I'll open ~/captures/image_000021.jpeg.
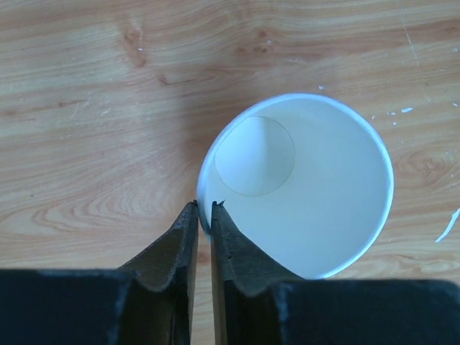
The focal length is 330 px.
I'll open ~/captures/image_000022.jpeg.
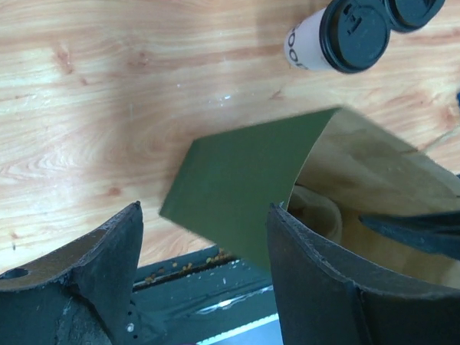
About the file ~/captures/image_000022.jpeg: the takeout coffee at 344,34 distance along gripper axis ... 26 centimetres
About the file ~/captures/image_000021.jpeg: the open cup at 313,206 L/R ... right
